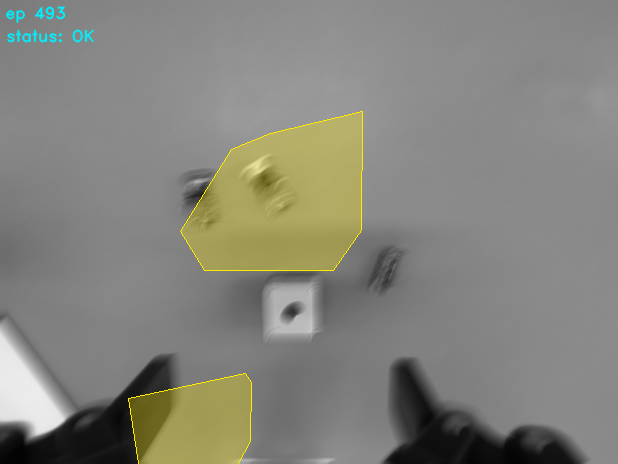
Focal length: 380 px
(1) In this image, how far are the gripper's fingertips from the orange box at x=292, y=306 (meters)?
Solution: 0.388 m.
